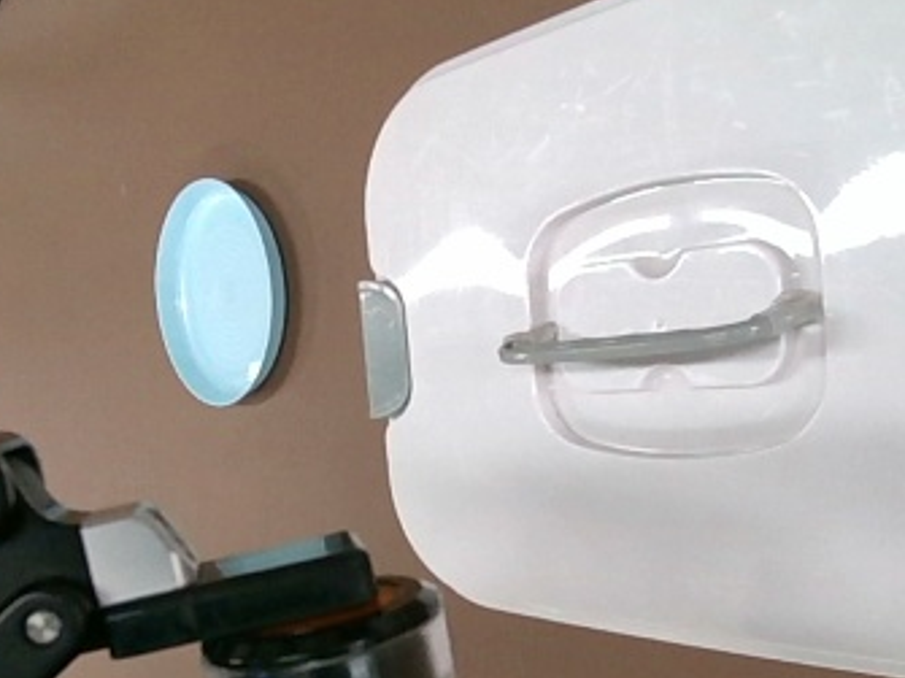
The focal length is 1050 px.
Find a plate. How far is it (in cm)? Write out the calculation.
Pixel: (222, 268)
Edges: (221, 182), (221, 403)
Apparent size = 403 - 182 = 221 px
Real size ≈ 17.8 cm
Depth = focal length · real size / apparent size = 1050 · 17.8 / 221 = 84.6 cm
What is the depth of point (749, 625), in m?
0.364
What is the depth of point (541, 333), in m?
0.413
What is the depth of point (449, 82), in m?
0.430
